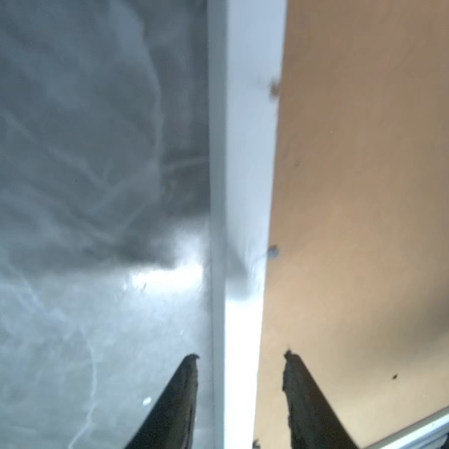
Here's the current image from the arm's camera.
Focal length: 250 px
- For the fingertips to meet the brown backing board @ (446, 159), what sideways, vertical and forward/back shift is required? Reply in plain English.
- From the current fingertip position, the brown backing board is reached by moving 4.4 inches to the right, 2.3 inches up and 2.9 inches forward.
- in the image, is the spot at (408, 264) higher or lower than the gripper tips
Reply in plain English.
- The spot at (408, 264) is higher in the image.
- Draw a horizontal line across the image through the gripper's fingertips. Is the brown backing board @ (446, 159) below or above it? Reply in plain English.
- The brown backing board @ (446, 159) appears above the gripper's fingertips in the image.
